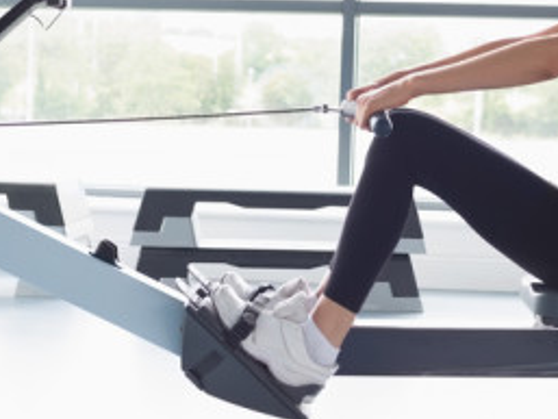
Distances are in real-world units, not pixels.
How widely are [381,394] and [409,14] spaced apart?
7.21 ft

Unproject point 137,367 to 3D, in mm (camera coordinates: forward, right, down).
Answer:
(2896, -382, 429)

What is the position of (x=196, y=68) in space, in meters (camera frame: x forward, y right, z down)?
(4.70, -0.37, -0.63)

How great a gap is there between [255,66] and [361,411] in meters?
2.41

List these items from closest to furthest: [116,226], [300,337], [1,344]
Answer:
[300,337], [1,344], [116,226]

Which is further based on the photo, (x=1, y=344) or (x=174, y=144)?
(x=174, y=144)

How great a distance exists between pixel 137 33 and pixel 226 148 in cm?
67

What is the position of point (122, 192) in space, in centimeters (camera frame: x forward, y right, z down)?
(481, -71, -8)

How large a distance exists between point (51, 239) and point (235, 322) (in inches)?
16.6

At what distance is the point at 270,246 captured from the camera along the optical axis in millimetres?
3728

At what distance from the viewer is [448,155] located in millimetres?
1747

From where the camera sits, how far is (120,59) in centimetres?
473

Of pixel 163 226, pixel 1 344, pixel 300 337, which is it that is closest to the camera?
pixel 300 337

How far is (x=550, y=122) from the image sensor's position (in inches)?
180

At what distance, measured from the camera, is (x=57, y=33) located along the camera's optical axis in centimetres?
478

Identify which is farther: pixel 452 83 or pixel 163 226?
pixel 163 226

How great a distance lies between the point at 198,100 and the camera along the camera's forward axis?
4731mm

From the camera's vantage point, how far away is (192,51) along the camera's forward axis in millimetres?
4681

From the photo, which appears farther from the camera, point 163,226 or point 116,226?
point 116,226

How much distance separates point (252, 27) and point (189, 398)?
2.38m

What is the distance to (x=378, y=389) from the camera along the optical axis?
276 centimetres

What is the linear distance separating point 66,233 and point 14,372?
3.28 feet

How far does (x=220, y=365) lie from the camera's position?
1811mm
